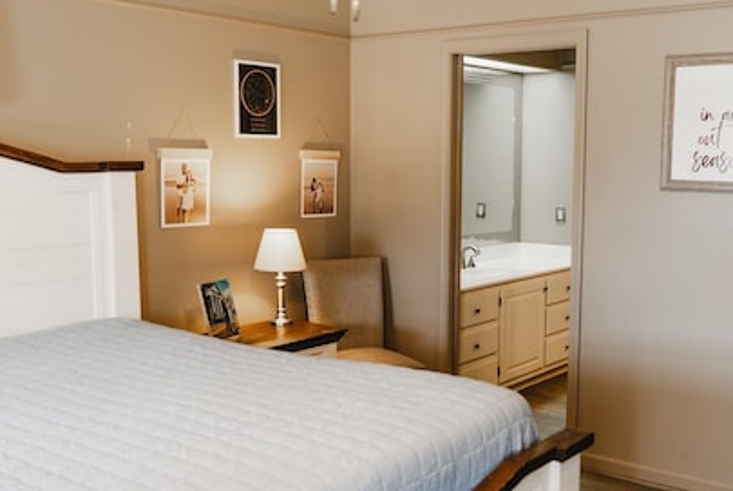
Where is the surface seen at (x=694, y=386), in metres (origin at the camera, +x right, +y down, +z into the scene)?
(1.41, 0.61, 3.70)

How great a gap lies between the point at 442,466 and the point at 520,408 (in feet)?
1.29

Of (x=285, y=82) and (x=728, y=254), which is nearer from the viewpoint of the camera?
(x=728, y=254)

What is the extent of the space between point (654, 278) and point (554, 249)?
228 centimetres

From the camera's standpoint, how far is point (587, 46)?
3.90 m

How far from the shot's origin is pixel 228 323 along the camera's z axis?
12.8 feet

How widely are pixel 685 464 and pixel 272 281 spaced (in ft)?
6.87

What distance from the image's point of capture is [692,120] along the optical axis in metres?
3.62

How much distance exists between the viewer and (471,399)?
2.20 meters

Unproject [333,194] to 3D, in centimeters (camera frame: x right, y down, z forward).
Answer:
(-17, -27, 468)

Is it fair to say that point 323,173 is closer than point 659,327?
No

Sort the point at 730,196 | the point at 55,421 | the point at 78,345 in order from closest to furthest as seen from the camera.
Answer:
the point at 55,421 < the point at 78,345 < the point at 730,196

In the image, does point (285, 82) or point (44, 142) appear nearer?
point (44, 142)

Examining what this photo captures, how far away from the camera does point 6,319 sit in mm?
3224

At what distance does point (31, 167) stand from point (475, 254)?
3.10 meters

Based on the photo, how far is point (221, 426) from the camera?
6.62ft

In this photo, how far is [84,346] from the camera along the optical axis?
2.94 meters

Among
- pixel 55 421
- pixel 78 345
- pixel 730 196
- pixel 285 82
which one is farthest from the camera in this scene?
pixel 285 82

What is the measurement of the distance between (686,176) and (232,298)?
2073mm

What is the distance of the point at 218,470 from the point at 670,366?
102 inches

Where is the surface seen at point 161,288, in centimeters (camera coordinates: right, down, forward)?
(-88, 19, 386)

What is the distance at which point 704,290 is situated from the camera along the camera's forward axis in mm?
3639

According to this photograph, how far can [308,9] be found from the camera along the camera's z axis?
442cm
